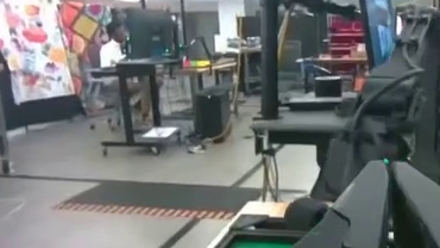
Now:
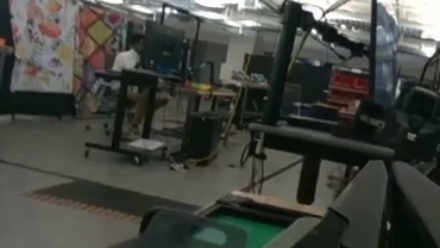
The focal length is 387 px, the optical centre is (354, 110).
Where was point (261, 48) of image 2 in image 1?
[251, 8]
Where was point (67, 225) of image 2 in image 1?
[103, 230]
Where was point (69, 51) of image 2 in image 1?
[61, 53]
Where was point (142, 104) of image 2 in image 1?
[145, 93]
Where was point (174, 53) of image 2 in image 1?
[163, 35]
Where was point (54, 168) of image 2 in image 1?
[77, 174]
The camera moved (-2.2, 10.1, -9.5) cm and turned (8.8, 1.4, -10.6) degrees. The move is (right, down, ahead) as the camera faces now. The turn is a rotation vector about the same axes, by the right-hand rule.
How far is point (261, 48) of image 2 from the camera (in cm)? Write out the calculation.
Match in image 1: (251, 8)
Lens distortion: small
With the camera's turn undone = (251, 8) rotated by (-8.8, -1.4, 10.6) degrees = (259, 51)
Disparity in y = 51 − 48 = 3 px, too small to triangulate
Depth by eye ≈ 560.1 cm
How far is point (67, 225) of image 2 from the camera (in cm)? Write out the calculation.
Match in image 1: (103, 230)
Lens distortion: small
With the camera's turn undone = (103, 230) rotated by (-8.8, -1.4, 10.6) degrees = (51, 247)
Disparity in y = 247 − 225 = 22 px
Pixels from centre = 247 − 110 = 137 px
Depth = (focal length × move down − pixels from centre × move ahead) / disparity = (387 × 10.1 − 137 × (-9.5)) / 22 = (3908.7 − (-1301.5)) / 22 = 5210.2 / 22 = 236.8 cm
